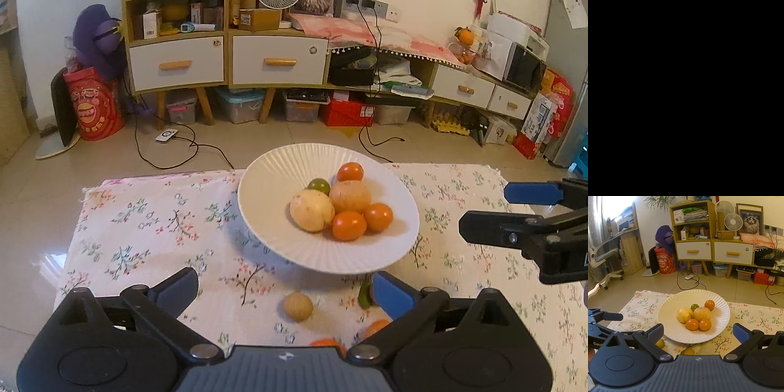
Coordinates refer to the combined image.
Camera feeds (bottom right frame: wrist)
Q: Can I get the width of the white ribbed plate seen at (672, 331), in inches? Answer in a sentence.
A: The white ribbed plate seen at (672, 331) is roughly 8 in across.
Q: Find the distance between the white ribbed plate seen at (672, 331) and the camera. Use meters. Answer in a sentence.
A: Seen from the camera, the white ribbed plate seen at (672, 331) lies at a depth of 0.28 m.
